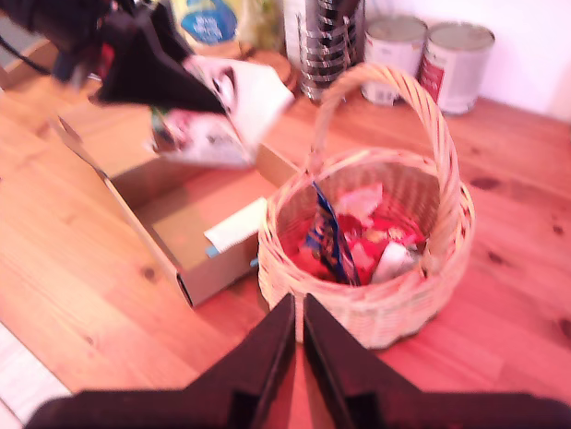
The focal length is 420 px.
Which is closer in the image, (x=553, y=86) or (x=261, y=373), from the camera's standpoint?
(x=261, y=373)

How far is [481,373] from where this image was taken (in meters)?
0.400

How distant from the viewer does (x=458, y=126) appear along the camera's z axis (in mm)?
680

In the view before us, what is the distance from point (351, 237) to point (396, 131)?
12.00 inches

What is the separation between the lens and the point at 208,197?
594 millimetres

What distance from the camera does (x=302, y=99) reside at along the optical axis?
2.504 feet

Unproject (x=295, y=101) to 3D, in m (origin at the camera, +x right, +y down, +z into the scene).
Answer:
(0.018, -0.204, 0.759)

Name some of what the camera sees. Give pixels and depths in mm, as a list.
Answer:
- basket (410, 290): 332 mm
- white card (234, 226): 546 mm

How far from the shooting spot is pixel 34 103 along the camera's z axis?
804 millimetres

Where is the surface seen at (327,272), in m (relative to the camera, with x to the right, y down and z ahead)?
(0.041, 0.057, 0.406)

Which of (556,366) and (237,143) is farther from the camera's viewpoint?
(556,366)

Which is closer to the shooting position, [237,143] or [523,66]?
[237,143]

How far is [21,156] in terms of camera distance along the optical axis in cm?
68.9

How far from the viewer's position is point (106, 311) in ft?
1.556

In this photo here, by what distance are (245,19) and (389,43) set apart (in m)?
0.285

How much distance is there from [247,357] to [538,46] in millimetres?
733

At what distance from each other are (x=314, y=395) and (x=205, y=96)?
9.79 inches

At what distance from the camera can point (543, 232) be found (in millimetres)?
519
